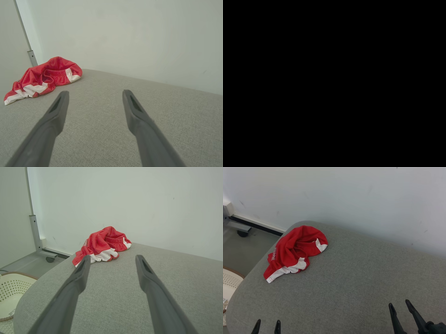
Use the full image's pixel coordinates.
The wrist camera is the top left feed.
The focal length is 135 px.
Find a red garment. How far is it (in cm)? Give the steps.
Pixel: (45, 79)
Endpoints: (5, 94), (76, 64)
Apparent size = √((76 - 5)² + (94 - 64)²) = 77 px
Real size ≈ 24.5 cm
Depth = focal length · real size / apparent size = 135 · 24.5 / 77 = 43.0 cm
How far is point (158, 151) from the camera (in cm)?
6.1
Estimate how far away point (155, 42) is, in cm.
51.5
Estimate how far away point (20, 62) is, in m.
1.063
